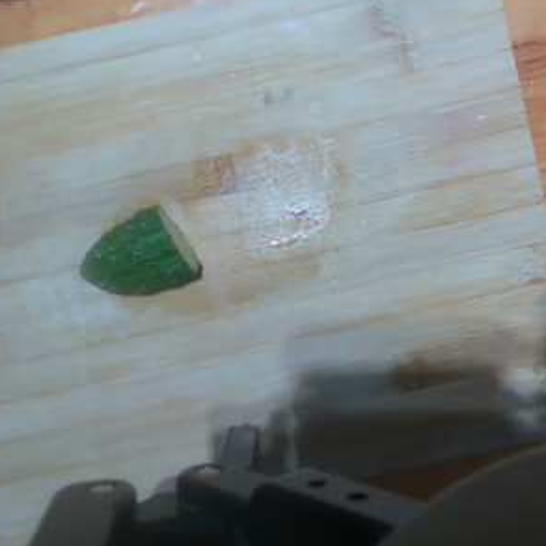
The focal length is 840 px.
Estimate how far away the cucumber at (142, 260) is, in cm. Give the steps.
Actual size ≈ 4.7 cm
Edge pixels: (100, 288), (182, 236)
Apparent size = √((182 − 100)² + (288 − 236)²) = 97 px
Distance = focal length × actual size / apparent size = 840 × 4.7 / 97 = 40.7 cm
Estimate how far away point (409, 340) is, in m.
0.409
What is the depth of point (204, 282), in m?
0.409
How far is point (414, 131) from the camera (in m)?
0.408
